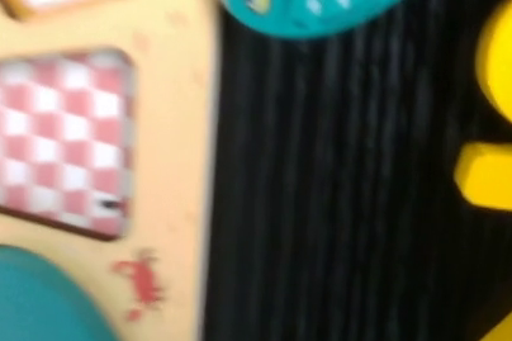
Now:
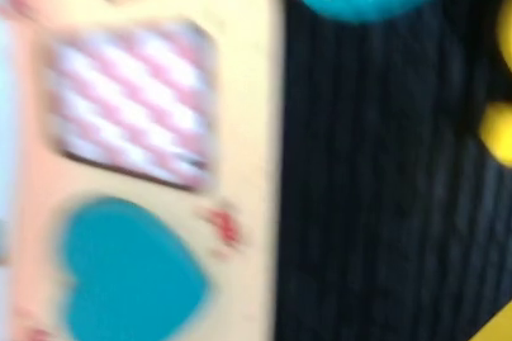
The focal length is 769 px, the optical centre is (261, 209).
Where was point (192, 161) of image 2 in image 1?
[105, 203]
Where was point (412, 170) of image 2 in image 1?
[370, 214]
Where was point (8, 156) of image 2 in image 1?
out of view
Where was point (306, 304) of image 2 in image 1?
out of view
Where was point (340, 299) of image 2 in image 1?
out of view
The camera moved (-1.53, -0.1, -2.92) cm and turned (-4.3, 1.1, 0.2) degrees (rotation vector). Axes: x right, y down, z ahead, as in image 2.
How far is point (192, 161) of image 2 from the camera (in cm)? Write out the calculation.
Same point in image 1: (105, 203)
Lens distortion: small
Corrected for the turn = (105, 203) rotated by (4.3, -1.1, -0.2) degrees = (89, 146)
Disparity in x = 89 - 192 = -103 px
Pixels from centre = 89 - 261 = -172 px
Depth = (focal length * move right - pixels from centre * move ahead) / disparity = (769 * (-1.53) - (-172) * (-2.92)) / (-103) = (-1176.57 - 502.24) / (-103) = -1678.81 / (-103) = 16.3 cm
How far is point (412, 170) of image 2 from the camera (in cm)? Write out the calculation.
Same point in image 1: (370, 214)
Lens distortion: small
Corrected for the turn = (370, 214) rotated by (4.3, -1.1, -0.2) degrees = (355, 156)
Disparity in x = 355 - 412 = -57 px
Pixels from centre = 355 - 261 = 94 px
Depth = (focal length * move right - pixels from centre * move ahead) / disparity = (769 * (-1.53) - 94 * (-2.92)) / (-57) = (-1176.57 - (-274.48)) / (-57) = -902.09 / (-57) = 15.8 cm
